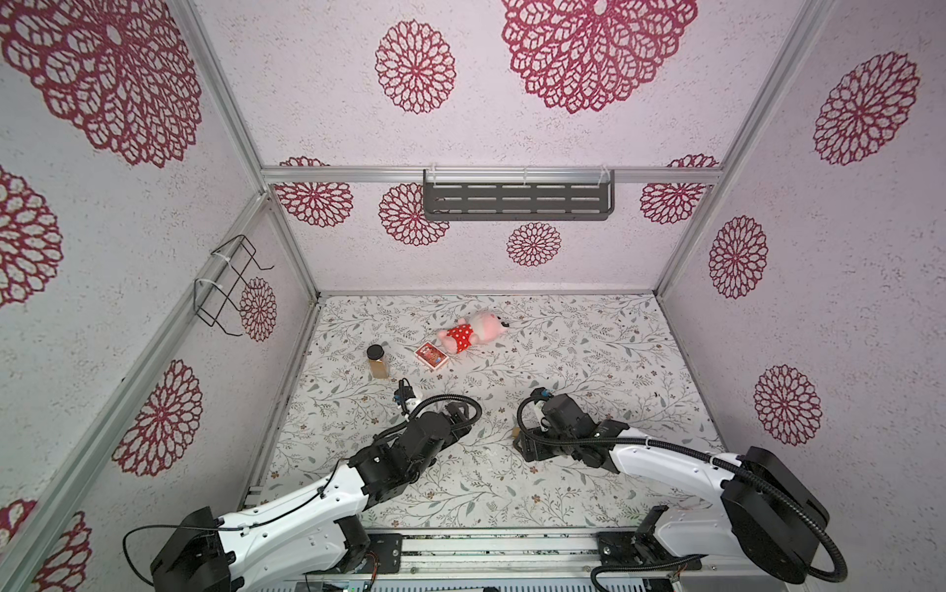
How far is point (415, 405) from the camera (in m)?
0.973
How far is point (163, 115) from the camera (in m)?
0.667
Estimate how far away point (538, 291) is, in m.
1.271
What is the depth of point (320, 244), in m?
1.126
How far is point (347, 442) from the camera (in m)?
0.909
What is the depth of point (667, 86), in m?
0.810
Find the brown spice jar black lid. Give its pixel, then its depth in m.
(378, 366), 0.974 m
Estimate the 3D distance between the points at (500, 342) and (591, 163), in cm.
54.3
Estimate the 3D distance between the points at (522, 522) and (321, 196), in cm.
96.4
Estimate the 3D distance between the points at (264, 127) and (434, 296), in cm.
63.4
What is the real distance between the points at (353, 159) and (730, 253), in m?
1.006
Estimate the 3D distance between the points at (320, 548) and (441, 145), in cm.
88.0
